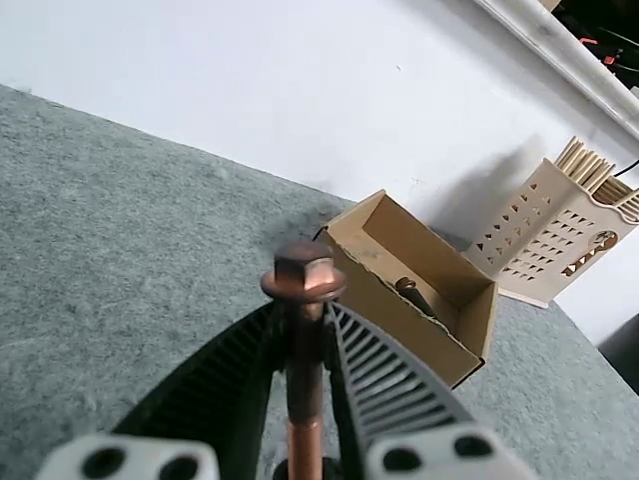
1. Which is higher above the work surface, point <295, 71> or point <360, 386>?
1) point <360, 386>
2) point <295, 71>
1
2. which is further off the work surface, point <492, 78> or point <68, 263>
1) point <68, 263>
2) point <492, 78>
2
